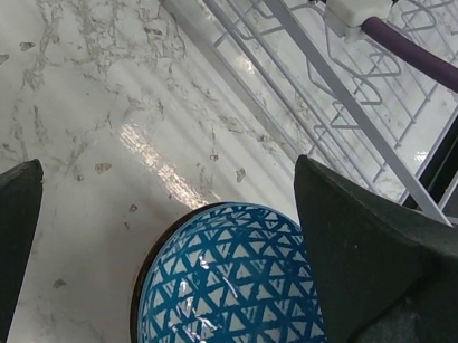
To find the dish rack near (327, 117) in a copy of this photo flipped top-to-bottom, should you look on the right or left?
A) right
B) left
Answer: A
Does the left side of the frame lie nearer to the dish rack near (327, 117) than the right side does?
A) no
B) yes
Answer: A
